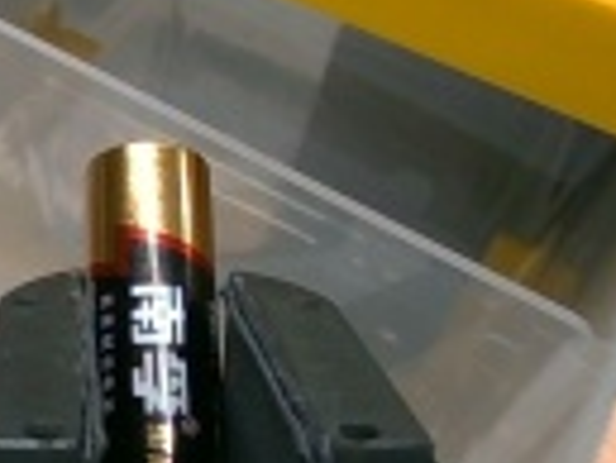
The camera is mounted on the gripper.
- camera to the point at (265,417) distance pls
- 3.2 inches.
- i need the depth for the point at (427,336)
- 5.1 inches.
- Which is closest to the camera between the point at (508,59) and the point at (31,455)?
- The point at (31,455).
